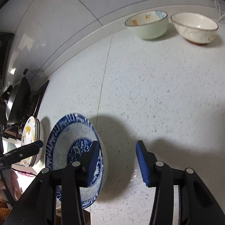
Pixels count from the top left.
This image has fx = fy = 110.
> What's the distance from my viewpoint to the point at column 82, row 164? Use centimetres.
7.7 centimetres or so.
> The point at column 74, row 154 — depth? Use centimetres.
18.2 centimetres or so.
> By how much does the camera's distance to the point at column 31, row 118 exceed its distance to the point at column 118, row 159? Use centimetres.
My estimate is 16.5 centimetres.
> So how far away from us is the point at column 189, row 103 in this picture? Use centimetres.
I'd say 12.9 centimetres.
